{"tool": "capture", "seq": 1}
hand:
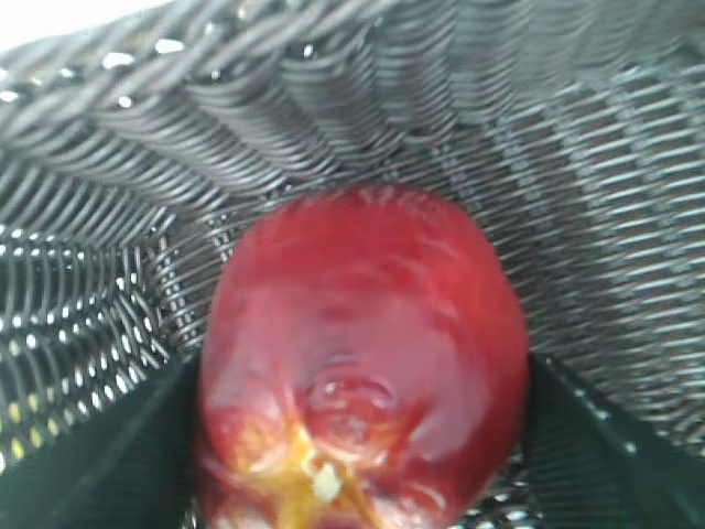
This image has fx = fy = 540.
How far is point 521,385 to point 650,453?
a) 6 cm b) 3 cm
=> b) 3 cm
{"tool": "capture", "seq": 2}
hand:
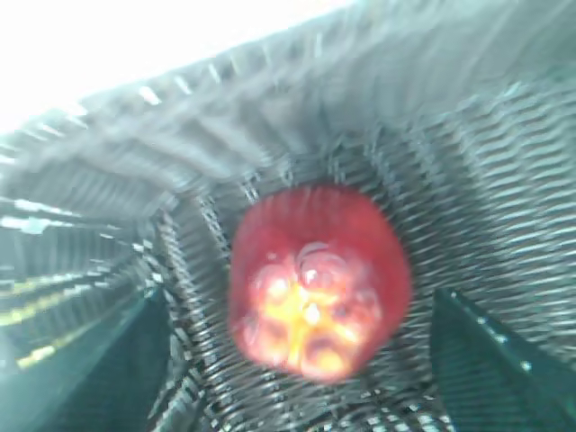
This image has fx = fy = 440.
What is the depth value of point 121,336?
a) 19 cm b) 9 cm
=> b) 9 cm
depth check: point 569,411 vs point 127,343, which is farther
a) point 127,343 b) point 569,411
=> a) point 127,343
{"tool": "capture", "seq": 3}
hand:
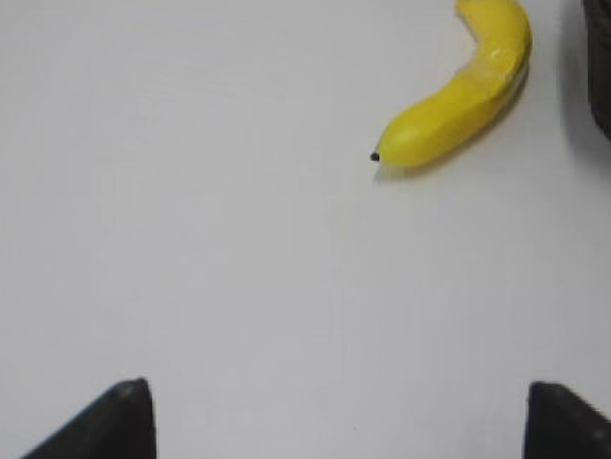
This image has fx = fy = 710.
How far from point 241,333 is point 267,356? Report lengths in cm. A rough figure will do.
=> 2 cm.
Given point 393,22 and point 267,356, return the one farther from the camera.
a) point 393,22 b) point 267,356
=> a) point 393,22
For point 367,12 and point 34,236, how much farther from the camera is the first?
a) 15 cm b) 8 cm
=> a) 15 cm
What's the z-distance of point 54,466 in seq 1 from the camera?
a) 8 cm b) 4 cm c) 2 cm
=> a) 8 cm
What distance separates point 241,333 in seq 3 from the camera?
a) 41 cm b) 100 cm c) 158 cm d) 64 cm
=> a) 41 cm
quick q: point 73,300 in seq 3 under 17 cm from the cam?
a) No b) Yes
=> a) No
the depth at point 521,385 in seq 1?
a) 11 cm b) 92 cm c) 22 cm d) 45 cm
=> a) 11 cm
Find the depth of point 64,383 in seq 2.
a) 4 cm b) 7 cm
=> b) 7 cm
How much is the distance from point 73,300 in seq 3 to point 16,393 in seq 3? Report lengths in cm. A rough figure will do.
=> 6 cm.
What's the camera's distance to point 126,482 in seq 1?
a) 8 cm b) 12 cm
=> a) 8 cm
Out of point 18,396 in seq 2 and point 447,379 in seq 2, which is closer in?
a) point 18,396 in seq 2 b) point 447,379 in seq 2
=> a) point 18,396 in seq 2
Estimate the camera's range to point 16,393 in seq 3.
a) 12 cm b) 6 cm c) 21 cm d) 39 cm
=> d) 39 cm
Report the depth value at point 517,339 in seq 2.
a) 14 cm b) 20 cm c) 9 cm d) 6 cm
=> c) 9 cm
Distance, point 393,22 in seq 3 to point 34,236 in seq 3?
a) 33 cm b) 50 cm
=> a) 33 cm
